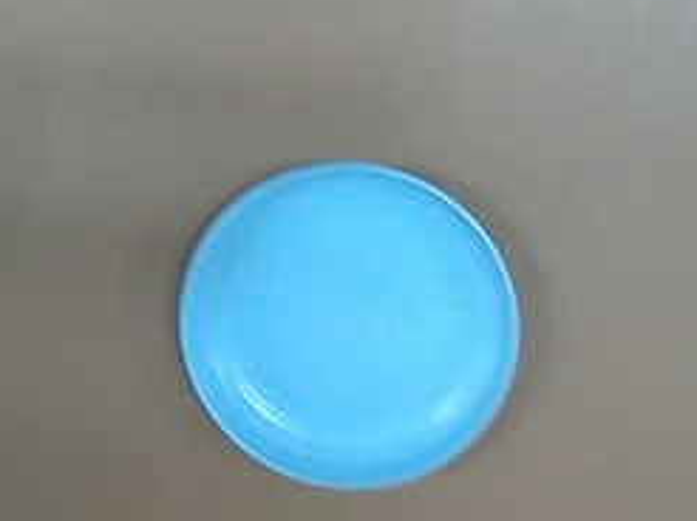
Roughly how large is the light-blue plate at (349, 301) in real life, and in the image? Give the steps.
True span ≈ 20.0 cm
Edge pixels: (230, 205), (468, 444)
Span in pixels = sqrt((468 - 230)^2 + (444 - 205)^2) = 337 px
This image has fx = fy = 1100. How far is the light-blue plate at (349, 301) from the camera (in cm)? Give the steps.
Depth = focal length * true span / span in pixels = 1100 * 20.0 / 337 = 65.3 cm
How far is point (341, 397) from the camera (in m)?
0.664
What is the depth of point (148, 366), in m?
0.677
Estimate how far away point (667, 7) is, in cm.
62.6
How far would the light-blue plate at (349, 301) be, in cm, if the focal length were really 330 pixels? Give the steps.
Depth = focal length * true span / span in pixels = 330 * 20.0 / 337 = 19.6 cm
